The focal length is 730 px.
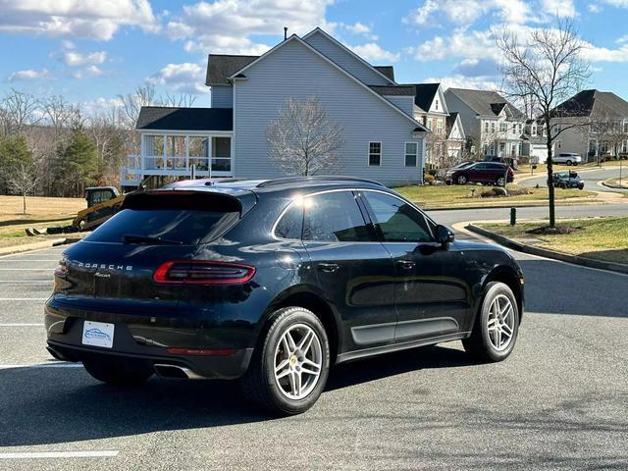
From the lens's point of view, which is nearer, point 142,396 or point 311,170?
point 142,396

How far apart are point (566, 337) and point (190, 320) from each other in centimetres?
513

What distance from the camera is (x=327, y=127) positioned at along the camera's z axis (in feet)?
142

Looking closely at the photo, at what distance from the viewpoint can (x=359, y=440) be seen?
193 inches

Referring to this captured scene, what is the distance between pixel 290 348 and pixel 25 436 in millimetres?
1916

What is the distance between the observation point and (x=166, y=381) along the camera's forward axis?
21.7 feet

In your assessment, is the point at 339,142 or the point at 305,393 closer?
the point at 305,393

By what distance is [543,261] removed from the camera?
16.6 m

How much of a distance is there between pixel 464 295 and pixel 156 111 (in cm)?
4035

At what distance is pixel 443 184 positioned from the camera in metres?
49.7

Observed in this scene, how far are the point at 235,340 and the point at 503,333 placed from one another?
341 centimetres

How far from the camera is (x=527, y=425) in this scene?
522cm

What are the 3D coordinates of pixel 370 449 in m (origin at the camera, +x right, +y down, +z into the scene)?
(0.36, 1.38, 4.71)

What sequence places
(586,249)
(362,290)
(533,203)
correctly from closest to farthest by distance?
(362,290)
(586,249)
(533,203)

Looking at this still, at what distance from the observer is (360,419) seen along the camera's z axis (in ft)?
17.6

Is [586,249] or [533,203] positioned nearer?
[586,249]

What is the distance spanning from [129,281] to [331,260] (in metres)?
1.54

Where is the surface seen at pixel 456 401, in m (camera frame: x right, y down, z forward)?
(1.14, 1.33, 5.82)

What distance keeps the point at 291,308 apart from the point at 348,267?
67cm

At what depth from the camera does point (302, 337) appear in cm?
549

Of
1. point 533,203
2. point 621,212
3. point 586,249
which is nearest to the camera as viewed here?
point 586,249

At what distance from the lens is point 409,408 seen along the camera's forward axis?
221 inches

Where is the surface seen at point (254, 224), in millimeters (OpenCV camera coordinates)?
(-437, -83, 5371)
